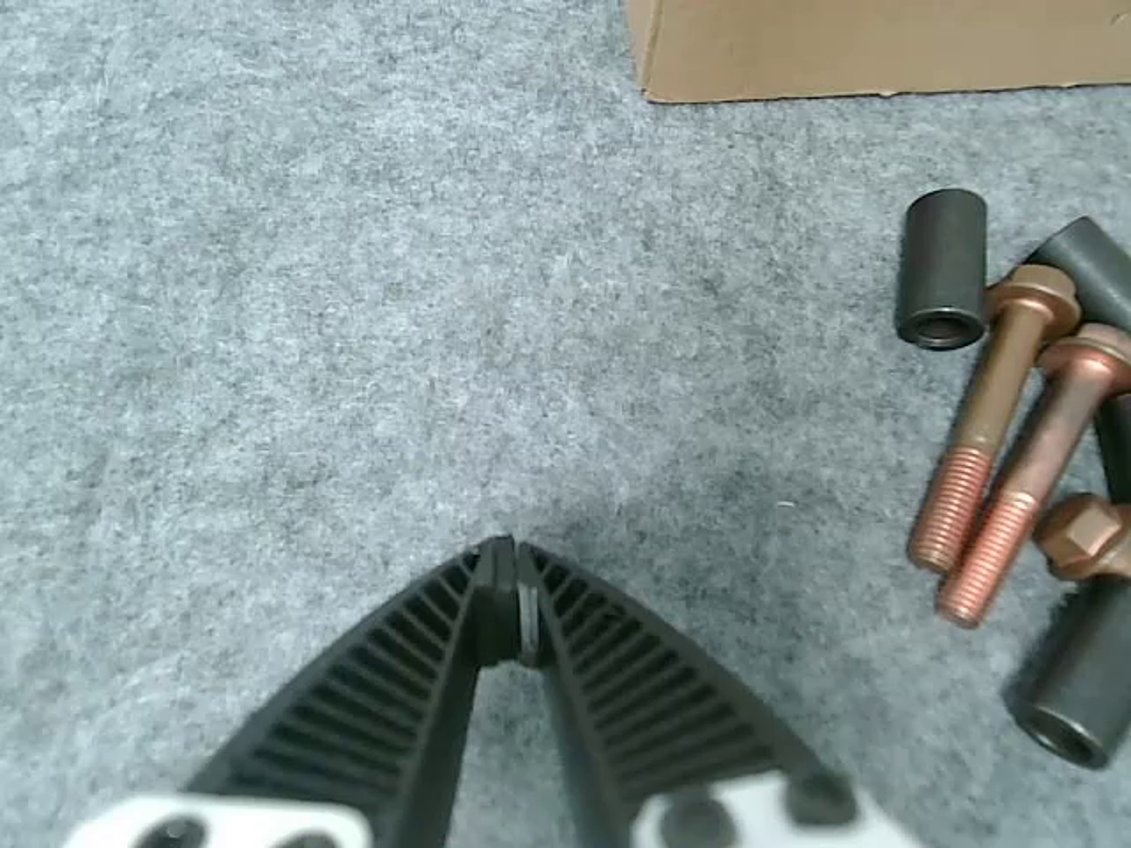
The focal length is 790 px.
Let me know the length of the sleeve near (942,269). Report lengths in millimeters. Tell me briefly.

close to 38 mm

